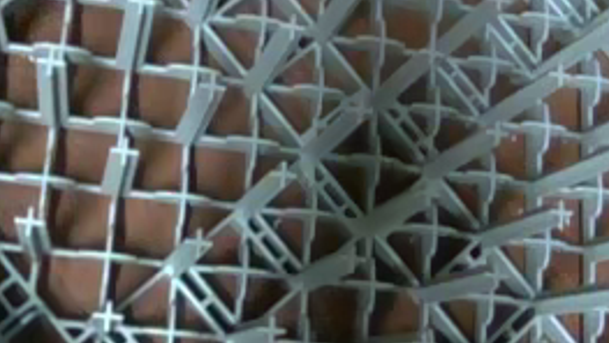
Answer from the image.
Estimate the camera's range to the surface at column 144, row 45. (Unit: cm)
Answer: The distance from the camera to the surface at column 144, row 45 comes out to 44.0 cm.
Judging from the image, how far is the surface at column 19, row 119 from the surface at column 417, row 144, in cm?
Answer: Straight-line distance, the surface at column 19, row 119 to the surface at column 417, row 144: 23.9 cm.
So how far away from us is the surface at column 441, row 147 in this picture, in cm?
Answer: From where the picture was taken, the surface at column 441, row 147 is about 48.5 cm away.
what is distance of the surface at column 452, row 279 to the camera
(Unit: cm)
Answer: The surface at column 452, row 279 has a depth from the camera of 46.0 cm.
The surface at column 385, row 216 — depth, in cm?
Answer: In this image, the depth of the surface at column 385, row 216 is roughly 45.8 cm.
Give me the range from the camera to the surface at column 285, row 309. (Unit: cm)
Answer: The range from the camera to the surface at column 285, row 309 is 43.0 cm.
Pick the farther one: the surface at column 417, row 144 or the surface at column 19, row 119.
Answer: Of the surface at column 417, row 144 and the surface at column 19, row 119, the one with the larger depth is the surface at column 417, row 144.
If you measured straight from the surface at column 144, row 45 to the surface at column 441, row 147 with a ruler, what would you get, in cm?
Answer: The segment joining the surface at column 144, row 45 and the surface at column 441, row 147 has a length of 19.3 cm.
